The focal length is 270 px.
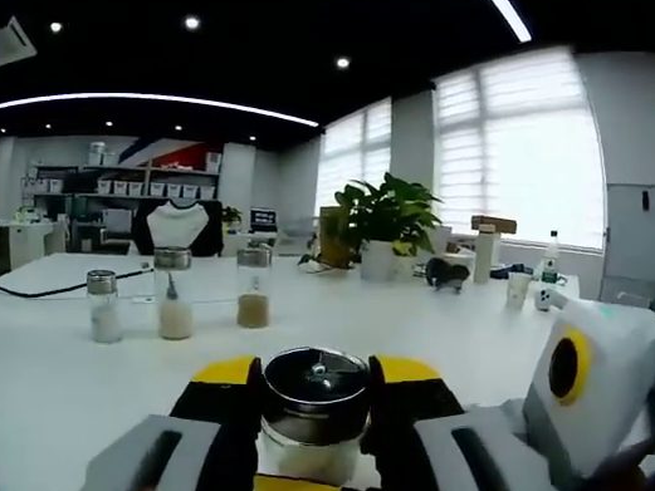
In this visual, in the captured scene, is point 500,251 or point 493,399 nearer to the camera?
point 493,399

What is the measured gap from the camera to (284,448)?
8.6 centimetres

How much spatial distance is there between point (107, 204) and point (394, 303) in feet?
17.18

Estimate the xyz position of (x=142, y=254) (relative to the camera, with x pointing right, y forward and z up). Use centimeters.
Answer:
(-82.3, 97.2, -4.3)

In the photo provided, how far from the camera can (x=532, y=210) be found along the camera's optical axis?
5.305 ft

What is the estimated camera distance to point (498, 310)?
52.8 centimetres

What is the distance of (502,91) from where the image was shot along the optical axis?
171.3cm

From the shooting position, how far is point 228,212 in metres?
3.09

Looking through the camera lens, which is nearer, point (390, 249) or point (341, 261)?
point (390, 249)

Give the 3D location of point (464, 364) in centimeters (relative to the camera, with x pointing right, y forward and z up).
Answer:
(18.4, 29.3, -15.9)

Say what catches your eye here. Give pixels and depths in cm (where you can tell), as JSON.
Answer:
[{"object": "seasoning bottle", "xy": [312, 413], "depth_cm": 8.1}, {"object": "table", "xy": [20, 369]}]

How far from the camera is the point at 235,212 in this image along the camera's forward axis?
3118mm

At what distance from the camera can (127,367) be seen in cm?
20.6

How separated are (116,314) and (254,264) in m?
0.22

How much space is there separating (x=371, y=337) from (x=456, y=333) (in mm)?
158

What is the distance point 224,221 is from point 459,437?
3.25 metres

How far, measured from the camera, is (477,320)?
0.47 metres

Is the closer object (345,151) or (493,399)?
(493,399)
